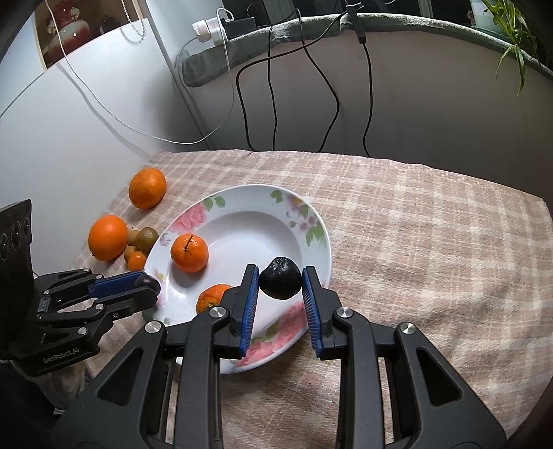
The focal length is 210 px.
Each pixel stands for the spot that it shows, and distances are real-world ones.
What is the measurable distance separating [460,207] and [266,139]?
1.397 ft

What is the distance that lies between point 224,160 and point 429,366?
1.168ft

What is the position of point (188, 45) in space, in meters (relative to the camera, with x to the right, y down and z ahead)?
(-0.262, -0.504, 0.427)

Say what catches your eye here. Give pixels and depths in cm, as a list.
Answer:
- cloth (431,241): 15.5 cm
- white floral plate (311,221): 17.0 cm

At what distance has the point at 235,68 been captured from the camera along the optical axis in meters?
0.362

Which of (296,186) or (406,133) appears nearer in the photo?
(296,186)

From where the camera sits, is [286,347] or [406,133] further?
[406,133]

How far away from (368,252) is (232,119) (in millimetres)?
461

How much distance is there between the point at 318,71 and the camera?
303mm

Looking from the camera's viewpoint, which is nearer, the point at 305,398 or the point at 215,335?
the point at 215,335

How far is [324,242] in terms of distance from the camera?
0.151 metres

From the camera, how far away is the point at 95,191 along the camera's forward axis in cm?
35.9

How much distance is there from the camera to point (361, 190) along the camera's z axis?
0.719 ft

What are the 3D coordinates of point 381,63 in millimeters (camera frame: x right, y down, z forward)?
(161, -242, 239)

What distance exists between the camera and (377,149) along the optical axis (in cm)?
36.2

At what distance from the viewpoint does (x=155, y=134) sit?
1.538ft

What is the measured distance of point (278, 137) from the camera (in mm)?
461

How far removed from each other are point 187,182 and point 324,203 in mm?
229
